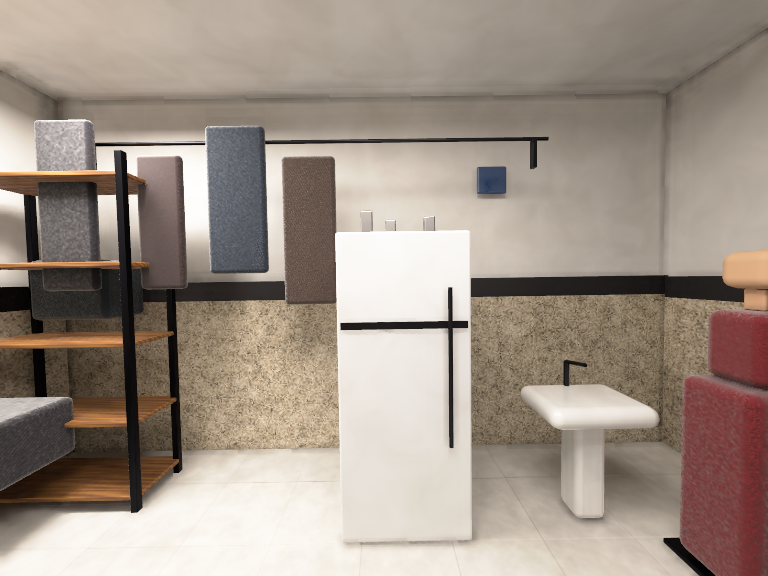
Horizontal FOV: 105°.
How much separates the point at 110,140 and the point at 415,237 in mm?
2858

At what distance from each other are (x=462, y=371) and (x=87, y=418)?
238.1 cm

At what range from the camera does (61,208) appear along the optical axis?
1.88 m

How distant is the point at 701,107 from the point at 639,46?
0.78m

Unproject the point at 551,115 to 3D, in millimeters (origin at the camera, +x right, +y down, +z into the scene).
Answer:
(1440, -1483, 2517)

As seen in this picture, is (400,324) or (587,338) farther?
(587,338)

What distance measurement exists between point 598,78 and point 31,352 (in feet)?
15.92

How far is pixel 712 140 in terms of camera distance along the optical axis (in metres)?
2.17

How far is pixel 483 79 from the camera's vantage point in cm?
230.2

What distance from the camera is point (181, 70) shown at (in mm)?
2152

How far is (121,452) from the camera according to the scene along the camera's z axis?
8.193 ft

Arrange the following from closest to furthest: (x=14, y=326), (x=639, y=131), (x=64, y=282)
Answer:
(x=64, y=282) < (x=14, y=326) < (x=639, y=131)

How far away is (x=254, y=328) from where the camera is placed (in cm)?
247.6

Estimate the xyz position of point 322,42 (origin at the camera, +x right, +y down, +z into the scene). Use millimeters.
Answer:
(-403, -1607, 1917)

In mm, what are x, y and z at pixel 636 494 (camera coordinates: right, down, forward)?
(1666, 1362, 1932)

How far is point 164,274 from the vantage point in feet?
6.46

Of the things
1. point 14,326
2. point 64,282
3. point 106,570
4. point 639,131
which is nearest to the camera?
point 106,570

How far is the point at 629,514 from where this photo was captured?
1.77 meters

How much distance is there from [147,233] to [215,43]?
132.3 centimetres

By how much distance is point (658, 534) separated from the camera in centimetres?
163.3

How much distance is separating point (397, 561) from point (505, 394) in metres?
1.48

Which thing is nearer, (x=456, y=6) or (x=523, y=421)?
(x=456, y=6)

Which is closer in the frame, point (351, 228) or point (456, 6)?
point (456, 6)
